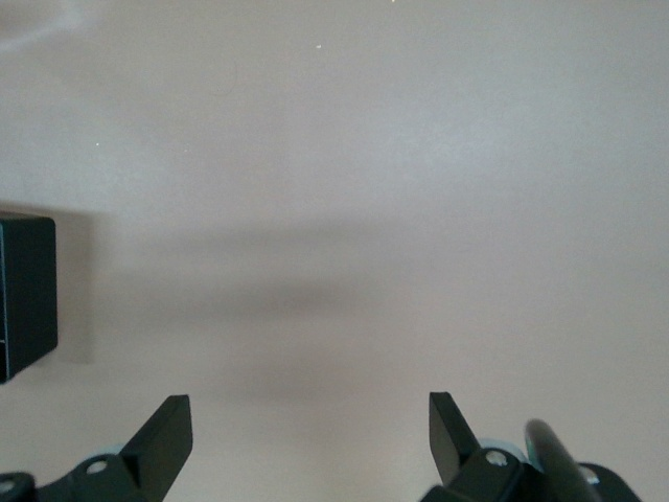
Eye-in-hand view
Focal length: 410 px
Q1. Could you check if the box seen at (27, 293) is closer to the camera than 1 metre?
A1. Yes.

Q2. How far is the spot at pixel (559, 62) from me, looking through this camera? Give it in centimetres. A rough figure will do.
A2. 52 centimetres.

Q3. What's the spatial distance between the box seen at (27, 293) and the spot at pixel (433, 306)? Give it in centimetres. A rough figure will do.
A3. Approximately 59 centimetres.

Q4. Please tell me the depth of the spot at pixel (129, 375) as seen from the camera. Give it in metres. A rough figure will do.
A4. Roughly 0.66 metres.

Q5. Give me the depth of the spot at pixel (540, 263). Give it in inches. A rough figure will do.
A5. Estimated at 22 inches.

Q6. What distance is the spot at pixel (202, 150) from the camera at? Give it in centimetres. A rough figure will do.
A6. About 59 centimetres from the camera.

